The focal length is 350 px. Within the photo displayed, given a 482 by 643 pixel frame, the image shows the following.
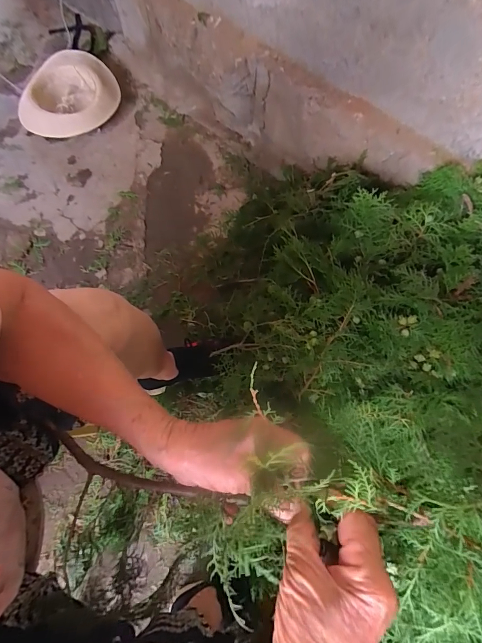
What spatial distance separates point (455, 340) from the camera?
573mm

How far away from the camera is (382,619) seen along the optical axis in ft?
0.68

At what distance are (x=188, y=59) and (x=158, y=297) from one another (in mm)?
656

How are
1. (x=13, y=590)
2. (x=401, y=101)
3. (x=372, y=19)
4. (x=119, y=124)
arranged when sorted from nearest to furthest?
(x=13, y=590), (x=372, y=19), (x=401, y=101), (x=119, y=124)

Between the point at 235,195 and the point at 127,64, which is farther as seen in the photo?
the point at 127,64

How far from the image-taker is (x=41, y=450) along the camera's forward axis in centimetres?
41.6

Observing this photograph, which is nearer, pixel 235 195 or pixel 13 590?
pixel 13 590

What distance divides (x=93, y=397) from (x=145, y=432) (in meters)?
0.05

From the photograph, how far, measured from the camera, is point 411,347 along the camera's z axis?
596 millimetres

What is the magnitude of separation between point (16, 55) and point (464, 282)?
1542 millimetres

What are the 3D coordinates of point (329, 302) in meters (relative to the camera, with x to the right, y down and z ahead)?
(0.157, -0.034, 0.626)

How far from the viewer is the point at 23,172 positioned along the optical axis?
1.02m

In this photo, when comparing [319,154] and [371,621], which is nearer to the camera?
[371,621]

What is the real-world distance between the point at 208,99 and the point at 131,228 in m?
0.43

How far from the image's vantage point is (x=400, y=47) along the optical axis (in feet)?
1.97

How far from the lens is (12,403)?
36.4 cm

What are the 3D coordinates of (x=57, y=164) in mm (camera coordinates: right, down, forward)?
(-536, -459, 1025)

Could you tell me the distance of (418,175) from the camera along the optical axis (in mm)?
703

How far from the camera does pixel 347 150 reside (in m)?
0.77

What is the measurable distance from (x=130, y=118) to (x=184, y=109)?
0.17 metres

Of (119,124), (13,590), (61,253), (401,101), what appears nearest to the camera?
(13,590)

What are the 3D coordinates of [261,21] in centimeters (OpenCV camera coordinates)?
(4.4, -66.0, 77.3)

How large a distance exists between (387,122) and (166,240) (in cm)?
58.8
